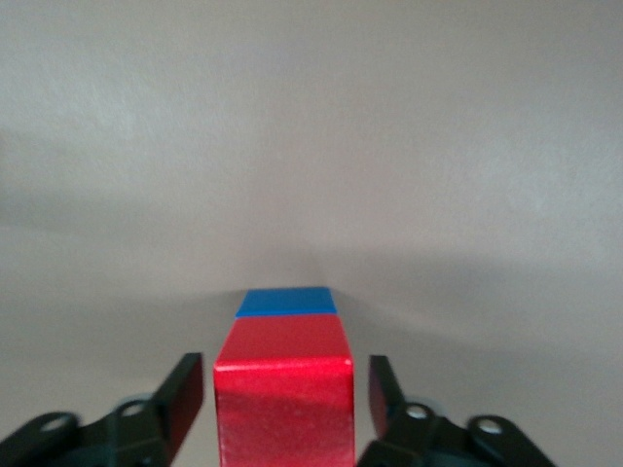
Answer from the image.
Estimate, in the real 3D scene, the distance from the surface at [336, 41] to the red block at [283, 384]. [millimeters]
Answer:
Around 180 millimetres
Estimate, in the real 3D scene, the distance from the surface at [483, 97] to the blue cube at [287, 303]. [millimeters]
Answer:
Around 161 millimetres
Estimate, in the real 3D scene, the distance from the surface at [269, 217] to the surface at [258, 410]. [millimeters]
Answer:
Around 113 millimetres
